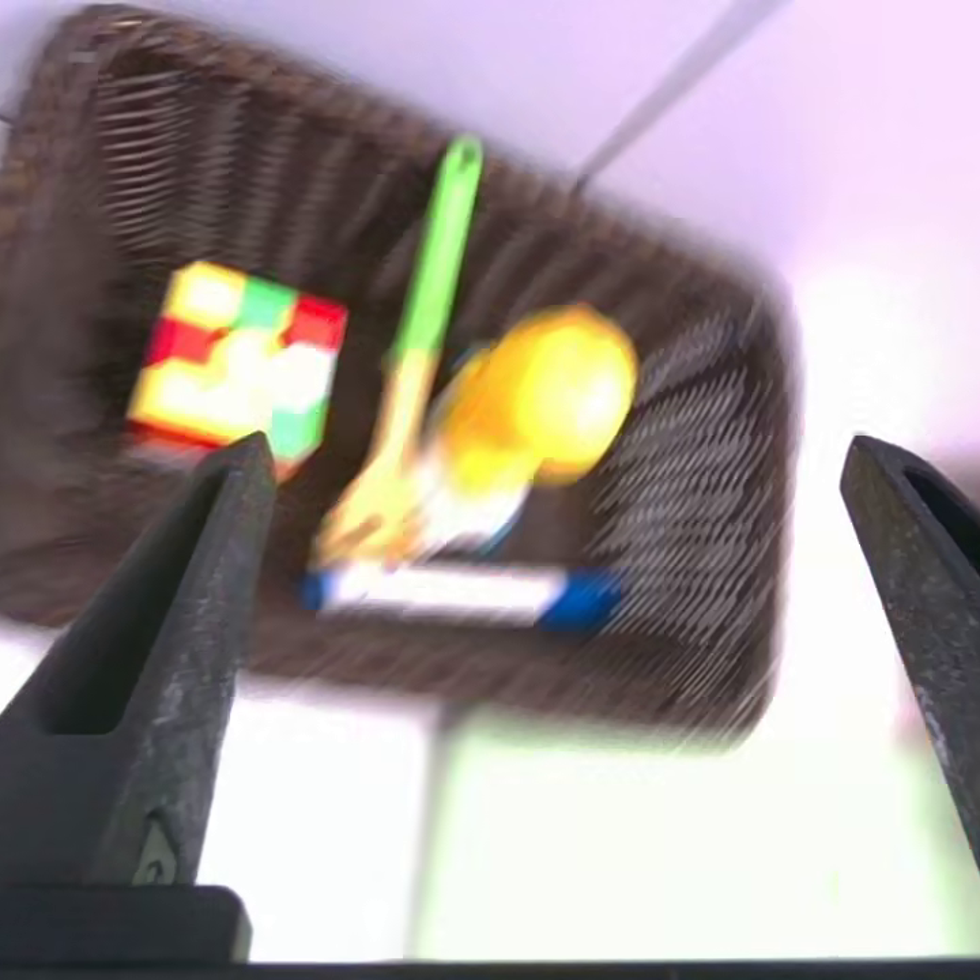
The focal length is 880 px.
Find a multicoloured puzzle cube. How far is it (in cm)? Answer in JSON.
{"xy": [245, 335], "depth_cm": 30.7}
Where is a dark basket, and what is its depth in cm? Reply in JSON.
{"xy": [196, 151], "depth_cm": 32.4}
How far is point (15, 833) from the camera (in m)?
0.064
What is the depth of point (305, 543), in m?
0.361
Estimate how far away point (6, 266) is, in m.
0.253
